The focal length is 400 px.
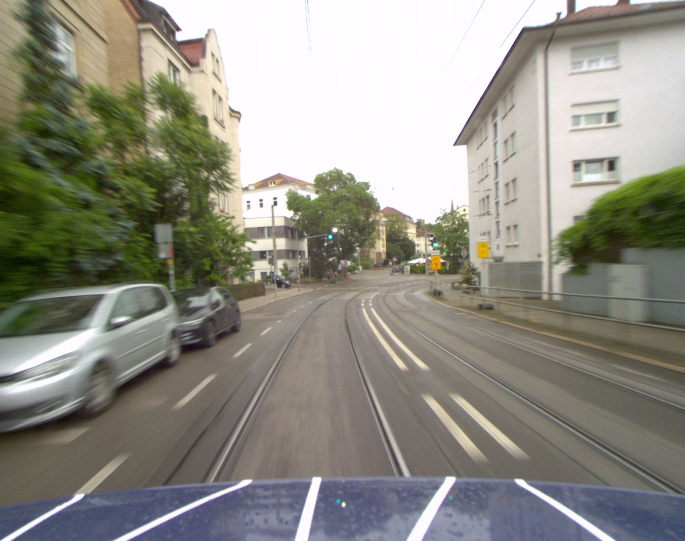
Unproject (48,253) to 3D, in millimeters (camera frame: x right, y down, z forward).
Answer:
(-7186, -402, 9182)

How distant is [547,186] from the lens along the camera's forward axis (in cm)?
2111

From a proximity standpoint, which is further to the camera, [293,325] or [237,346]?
[293,325]

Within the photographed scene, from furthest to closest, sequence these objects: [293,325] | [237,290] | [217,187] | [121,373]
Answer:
[237,290], [217,187], [293,325], [121,373]

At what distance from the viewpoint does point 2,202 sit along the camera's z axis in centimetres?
898

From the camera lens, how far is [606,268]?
39.5 feet

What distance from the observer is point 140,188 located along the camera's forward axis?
1209 cm

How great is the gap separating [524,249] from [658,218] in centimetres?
1453

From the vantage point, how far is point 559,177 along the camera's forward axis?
2104 centimetres

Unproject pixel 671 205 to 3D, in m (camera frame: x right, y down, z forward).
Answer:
(7.35, -1.45, 9.48)

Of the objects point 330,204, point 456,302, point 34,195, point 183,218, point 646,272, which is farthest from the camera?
point 330,204

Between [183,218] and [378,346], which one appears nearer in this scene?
[378,346]

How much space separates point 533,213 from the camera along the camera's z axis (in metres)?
22.4

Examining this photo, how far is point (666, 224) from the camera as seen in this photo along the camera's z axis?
31.4 ft

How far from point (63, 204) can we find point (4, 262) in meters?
2.27

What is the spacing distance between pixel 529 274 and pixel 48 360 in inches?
841

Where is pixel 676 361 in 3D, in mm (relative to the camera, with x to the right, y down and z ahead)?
(5770, 1601, 7268)

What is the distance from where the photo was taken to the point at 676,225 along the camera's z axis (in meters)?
9.37

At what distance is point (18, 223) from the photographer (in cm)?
780

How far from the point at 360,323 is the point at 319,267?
49.4m

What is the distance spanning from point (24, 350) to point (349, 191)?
51.5 meters

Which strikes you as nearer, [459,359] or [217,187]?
[459,359]

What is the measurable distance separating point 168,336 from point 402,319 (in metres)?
9.67
